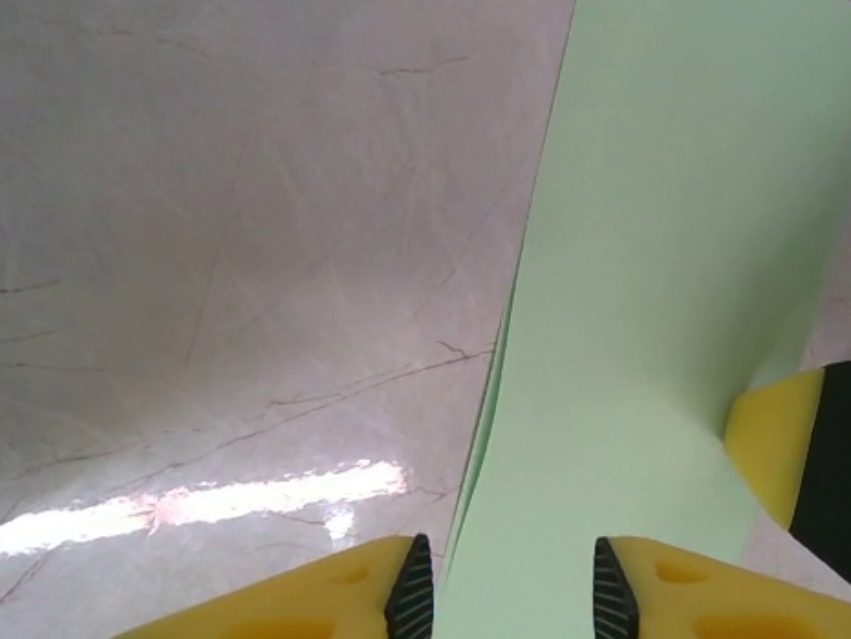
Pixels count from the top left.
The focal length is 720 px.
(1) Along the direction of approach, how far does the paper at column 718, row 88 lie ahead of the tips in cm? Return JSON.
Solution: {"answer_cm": 9.9}
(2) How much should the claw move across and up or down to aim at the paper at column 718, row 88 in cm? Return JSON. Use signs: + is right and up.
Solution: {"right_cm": 4.8, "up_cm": 4.4}
